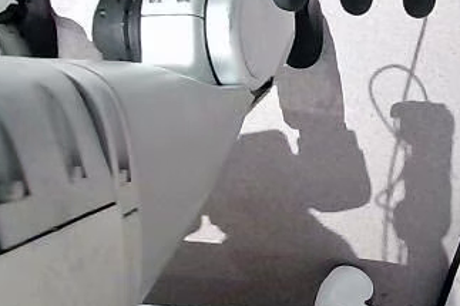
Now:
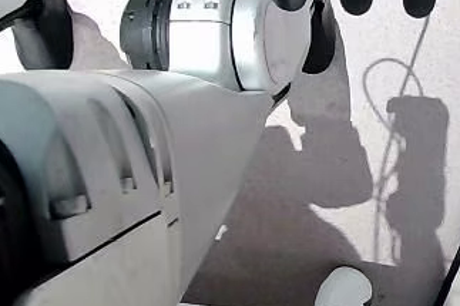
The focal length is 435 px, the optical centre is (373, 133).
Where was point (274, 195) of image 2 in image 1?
[269, 195]
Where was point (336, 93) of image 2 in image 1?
[327, 90]
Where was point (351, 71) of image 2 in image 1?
[341, 66]
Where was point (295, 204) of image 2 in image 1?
[292, 205]
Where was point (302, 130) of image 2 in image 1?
[297, 133]
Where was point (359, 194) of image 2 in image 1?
[355, 191]
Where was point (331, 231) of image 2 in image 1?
[328, 229]
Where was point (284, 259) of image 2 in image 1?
[282, 260]
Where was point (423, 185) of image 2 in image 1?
[420, 180]
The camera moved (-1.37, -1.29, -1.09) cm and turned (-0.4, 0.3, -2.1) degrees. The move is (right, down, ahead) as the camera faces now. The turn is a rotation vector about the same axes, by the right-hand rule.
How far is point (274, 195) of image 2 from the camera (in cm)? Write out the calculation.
Match in image 1: (269, 195)
Lens distortion: small
Without the rotation = (269, 195) rotated by (0.4, -0.3, 2.1) degrees = (265, 188)
Parallax in x = 265 - 274 = -9 px, too small to triangulate
Depth by eye ≈ 75.6 cm
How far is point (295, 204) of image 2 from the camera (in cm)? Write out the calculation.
Match in image 1: (292, 205)
Lens distortion: small
Without the rotation = (292, 205) rotated by (0.4, -0.3, 2.1) degrees = (287, 199)
Parallax in x = 287 - 295 = -8 px, too small to triangulate
Depth by eye ≈ 76.1 cm
